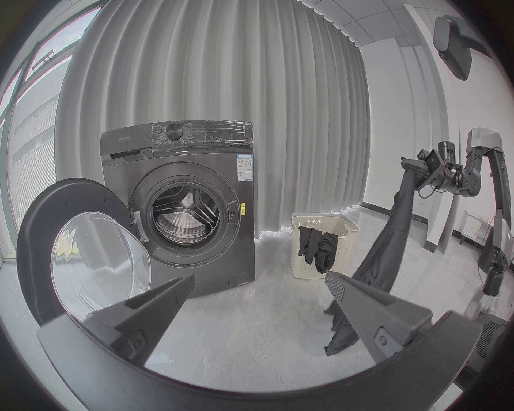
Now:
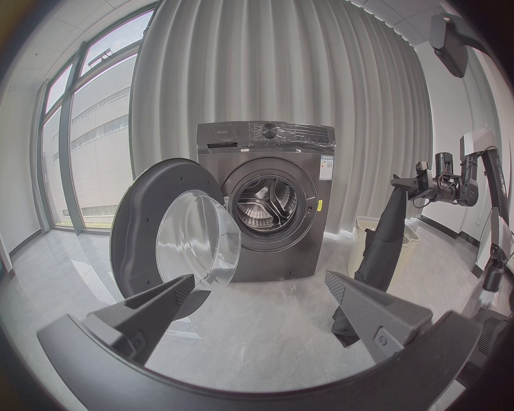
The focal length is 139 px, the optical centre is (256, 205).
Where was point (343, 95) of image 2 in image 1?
[275, 92]
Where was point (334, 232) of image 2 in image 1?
[275, 230]
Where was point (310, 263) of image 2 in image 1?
[248, 268]
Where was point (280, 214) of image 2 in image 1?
[212, 221]
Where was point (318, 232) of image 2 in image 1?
[247, 235]
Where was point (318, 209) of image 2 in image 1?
[242, 213]
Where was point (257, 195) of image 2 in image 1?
[183, 203]
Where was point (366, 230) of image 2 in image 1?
[299, 228]
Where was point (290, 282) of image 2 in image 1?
[231, 291]
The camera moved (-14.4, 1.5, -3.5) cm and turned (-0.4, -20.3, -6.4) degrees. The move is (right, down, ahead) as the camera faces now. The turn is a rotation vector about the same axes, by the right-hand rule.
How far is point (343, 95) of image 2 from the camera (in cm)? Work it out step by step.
Same point in image 1: (275, 92)
Lens distortion: too large to triangulate
Depth by eye ≈ 82.7 cm
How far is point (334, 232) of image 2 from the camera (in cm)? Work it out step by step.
Same point in image 1: (275, 230)
Lens distortion: too large to triangulate
Depth by eye ≈ 122.3 cm
